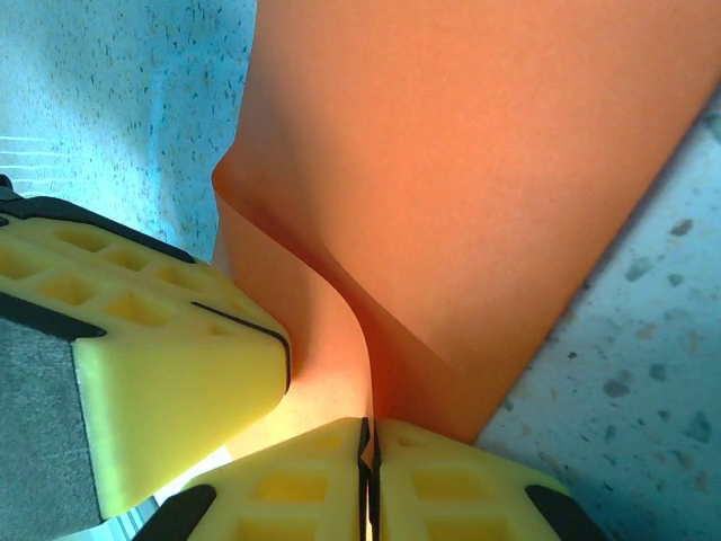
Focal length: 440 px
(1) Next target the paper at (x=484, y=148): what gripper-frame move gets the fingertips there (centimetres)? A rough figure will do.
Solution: 2 cm right, 6 cm up, 0 cm forward
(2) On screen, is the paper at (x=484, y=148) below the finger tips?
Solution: no
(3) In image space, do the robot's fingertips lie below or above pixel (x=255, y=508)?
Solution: above
